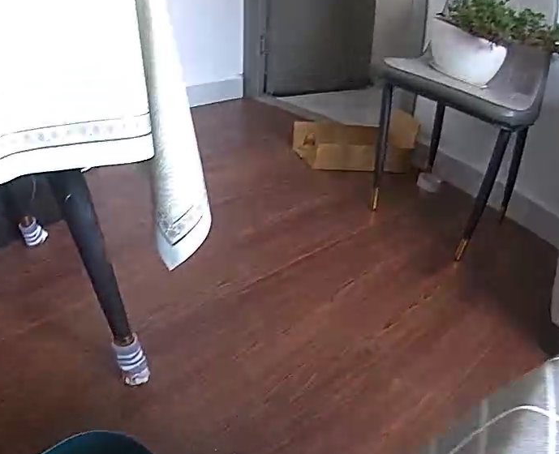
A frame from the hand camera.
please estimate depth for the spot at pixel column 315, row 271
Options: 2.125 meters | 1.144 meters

1.144 meters

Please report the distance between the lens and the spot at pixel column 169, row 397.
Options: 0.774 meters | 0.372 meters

0.774 meters

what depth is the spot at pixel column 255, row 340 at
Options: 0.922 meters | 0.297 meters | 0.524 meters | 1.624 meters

0.922 meters

